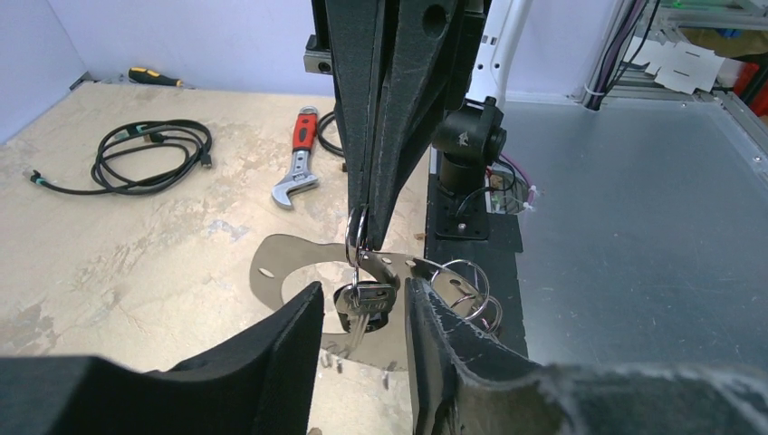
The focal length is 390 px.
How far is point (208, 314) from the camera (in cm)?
43.4
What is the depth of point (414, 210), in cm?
54.9
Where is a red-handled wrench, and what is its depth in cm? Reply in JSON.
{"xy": [300, 180], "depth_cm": 56.8}
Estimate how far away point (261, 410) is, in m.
0.071
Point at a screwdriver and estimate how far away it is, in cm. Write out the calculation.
Pixel: (142, 76)
Edges: (128, 72), (182, 83)
Apparent size = √((182 - 128)² + (83 - 72)²) = 55 px
Physical size ≈ 11.2 cm
Distance = focal length · physical size / apparent size = 390 · 11.2 / 55 = 79.4 cm
